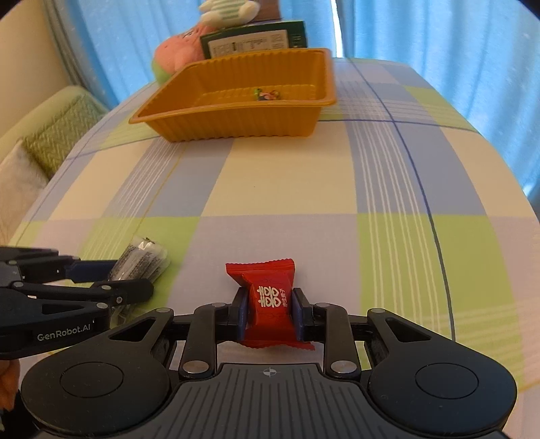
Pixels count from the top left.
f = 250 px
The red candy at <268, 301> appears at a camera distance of 13 centimetres.
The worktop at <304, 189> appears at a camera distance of 24 centimetres.
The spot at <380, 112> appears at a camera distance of 32 centimetres.
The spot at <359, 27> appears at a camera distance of 51 centimetres.
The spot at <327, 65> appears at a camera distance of 29 centimetres.
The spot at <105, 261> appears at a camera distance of 18 centimetres.
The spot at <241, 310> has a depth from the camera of 10 centimetres.
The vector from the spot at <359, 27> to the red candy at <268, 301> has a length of 77 centimetres.
